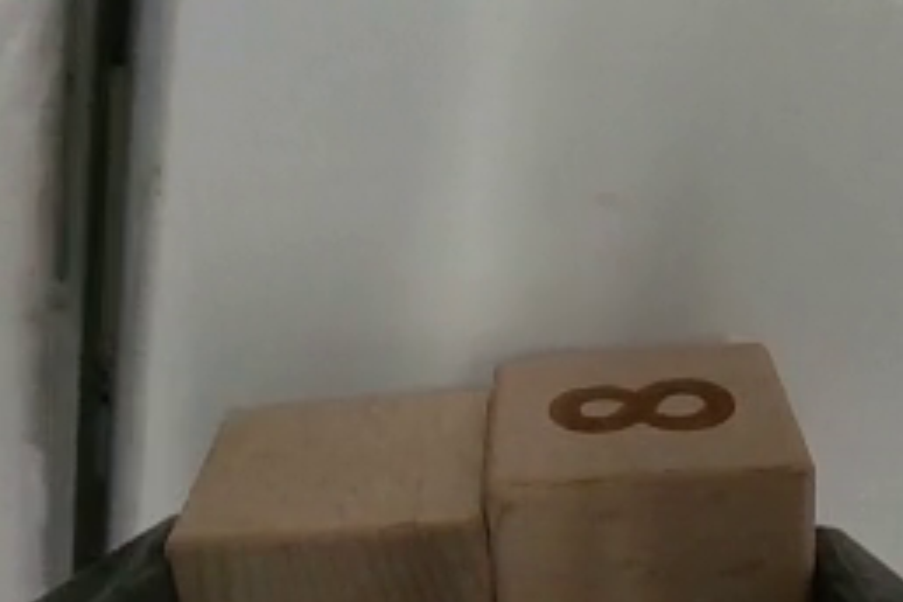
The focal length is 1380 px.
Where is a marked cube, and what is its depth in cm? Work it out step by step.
Pixel: (645, 467)
Endpoints: (494, 551), (808, 533)
Apparent size = sqrt((808 - 494)**2 + (551 - 533)**2) = 315 px
Actual size ~ 2.9 cm
Distance from the camera = focal length * actual size / apparent size = 1380 * 2.9 / 315 = 12.7 cm
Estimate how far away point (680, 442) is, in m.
0.129
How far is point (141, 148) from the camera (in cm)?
15.1
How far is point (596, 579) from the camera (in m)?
0.127
